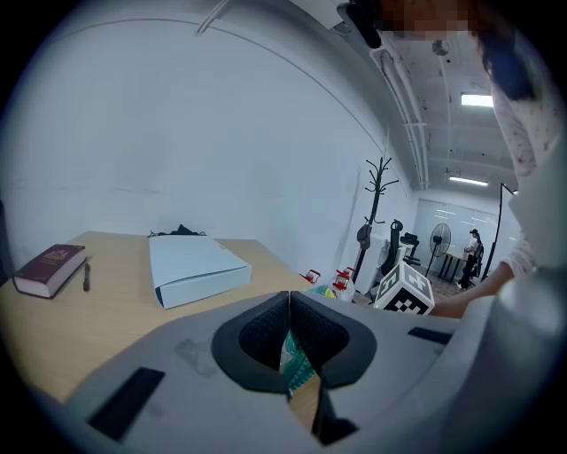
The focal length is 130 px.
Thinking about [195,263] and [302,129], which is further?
[302,129]

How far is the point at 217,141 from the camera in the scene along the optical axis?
1.897 feet

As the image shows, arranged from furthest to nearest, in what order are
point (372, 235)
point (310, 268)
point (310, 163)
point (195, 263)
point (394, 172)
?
1. point (394, 172)
2. point (372, 235)
3. point (310, 268)
4. point (310, 163)
5. point (195, 263)

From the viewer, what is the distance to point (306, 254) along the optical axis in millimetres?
1126

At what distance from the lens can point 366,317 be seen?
0.186ft

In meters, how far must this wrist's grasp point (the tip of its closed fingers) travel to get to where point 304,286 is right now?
0.342

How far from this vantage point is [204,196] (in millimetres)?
615

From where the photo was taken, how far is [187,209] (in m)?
0.581

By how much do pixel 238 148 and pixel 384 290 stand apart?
82.0 centimetres

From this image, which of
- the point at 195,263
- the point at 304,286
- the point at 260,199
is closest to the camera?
the point at 195,263

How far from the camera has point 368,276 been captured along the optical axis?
160.2 centimetres

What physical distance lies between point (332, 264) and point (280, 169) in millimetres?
1121

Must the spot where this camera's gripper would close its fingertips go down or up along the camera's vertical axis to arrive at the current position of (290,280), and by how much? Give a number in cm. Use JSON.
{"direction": "down", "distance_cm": 13.2}

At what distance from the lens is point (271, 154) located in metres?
0.762

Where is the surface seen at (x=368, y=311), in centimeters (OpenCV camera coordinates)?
(4.7, 4.8, 6.1)

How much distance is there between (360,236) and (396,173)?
1955mm

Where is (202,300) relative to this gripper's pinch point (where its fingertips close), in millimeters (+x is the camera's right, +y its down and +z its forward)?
(-204, 119, 152)

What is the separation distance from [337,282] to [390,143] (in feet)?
8.025

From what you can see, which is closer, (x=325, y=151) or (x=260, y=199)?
(x=260, y=199)

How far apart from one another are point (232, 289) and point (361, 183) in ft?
5.355

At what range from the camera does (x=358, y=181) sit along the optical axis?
4.425 ft

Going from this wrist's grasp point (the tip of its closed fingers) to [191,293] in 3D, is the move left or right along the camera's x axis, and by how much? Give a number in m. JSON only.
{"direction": "left", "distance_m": 0.213}

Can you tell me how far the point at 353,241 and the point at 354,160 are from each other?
94.6 centimetres

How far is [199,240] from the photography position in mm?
462

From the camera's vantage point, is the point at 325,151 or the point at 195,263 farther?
the point at 325,151

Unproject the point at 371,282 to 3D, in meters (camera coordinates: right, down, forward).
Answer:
(1.213, 0.789, 1.629)

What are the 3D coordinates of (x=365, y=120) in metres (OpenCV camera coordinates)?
(0.974, -1.307, 1.239)
